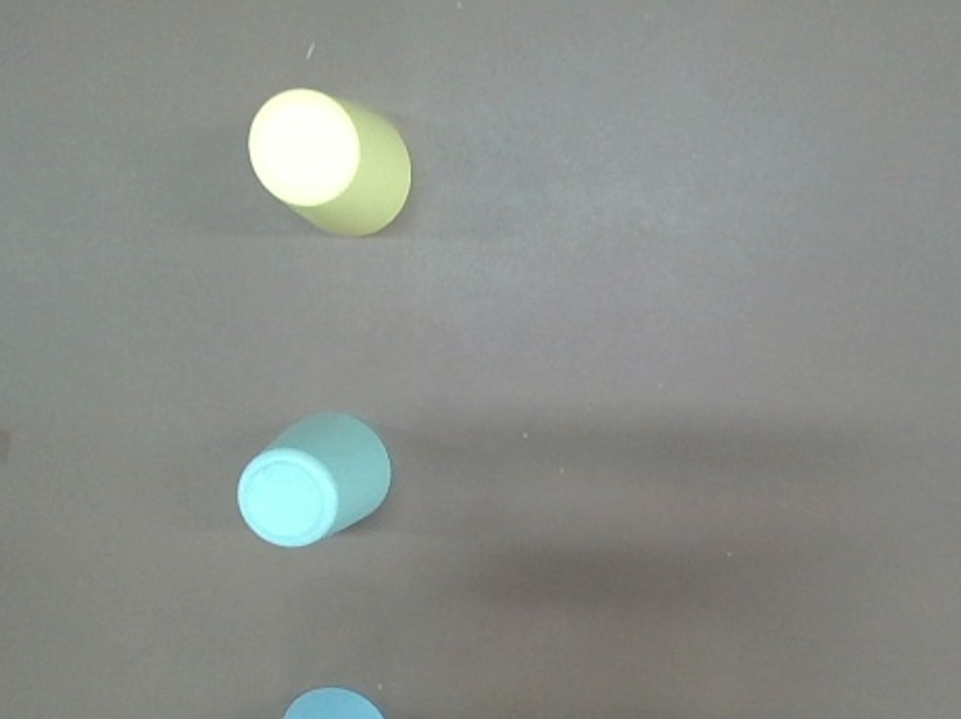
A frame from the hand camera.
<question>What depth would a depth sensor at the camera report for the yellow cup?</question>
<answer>Approx. 16.0 inches.</answer>
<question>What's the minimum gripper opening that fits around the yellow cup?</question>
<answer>Approx. 2.5 inches.</answer>
